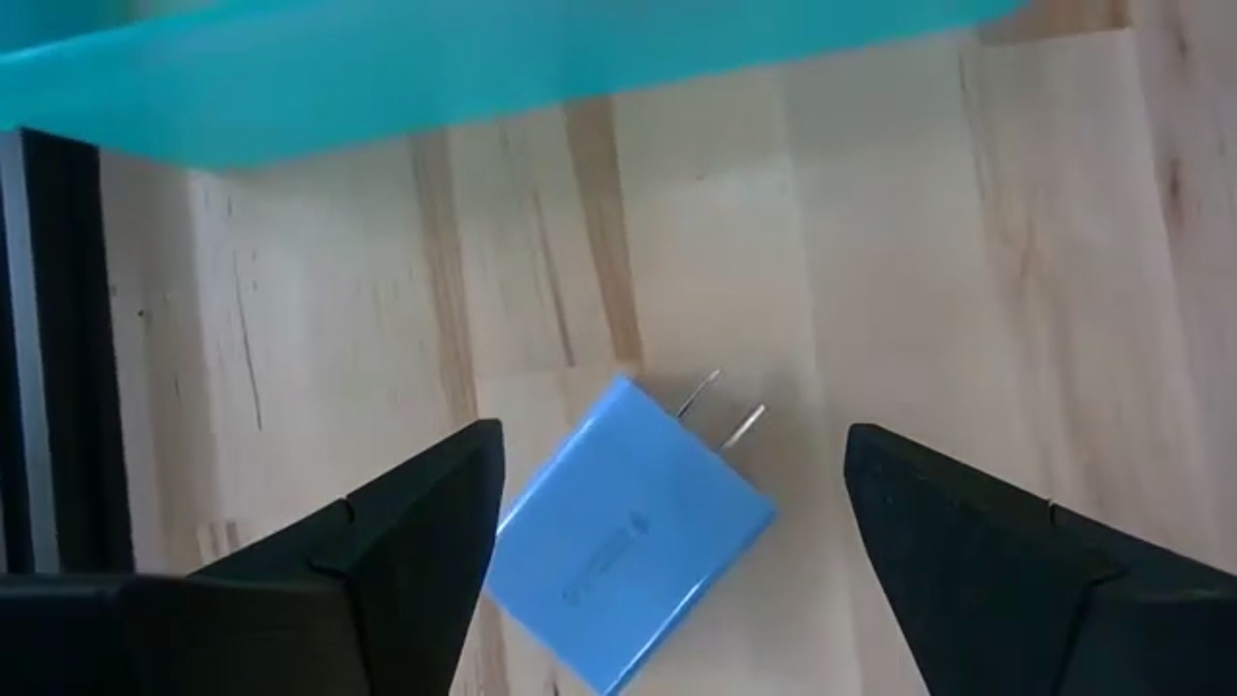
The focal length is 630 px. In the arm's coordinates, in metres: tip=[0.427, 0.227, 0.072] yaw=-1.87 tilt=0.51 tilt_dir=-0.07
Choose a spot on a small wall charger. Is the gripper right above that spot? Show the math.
Small wall charger: at (632, 521)
Spot straight below the gripper: (684, 459)
Offset right in the image ≈ -0.011 m
Offset up in the image ≈ -0.013 m
Image right, in the arm's axes = (cos(yaw), sin(yaw)) = (cos(-1.87), sin(-1.87)) = (-0.295, -0.956)
Image up, in the arm's axes = (-sin(yaw), cos(yaw)) = (0.956, -0.295)
Move = offset right × image right + offset up × image up = -0.011 × (-0.295, -0.956) + (-0.013) × (0.956, -0.295) = (-0.009, 0.014) m
Target = tip + move = (0.427, 0.227) + (-0.009, 0.014) = (0.418, 0.241) m
Distance to move = √((-0.009)² + 0.014²) = 0.017 m
Lined up (within 0.02 m)? 0.017 < 0.02, so yes
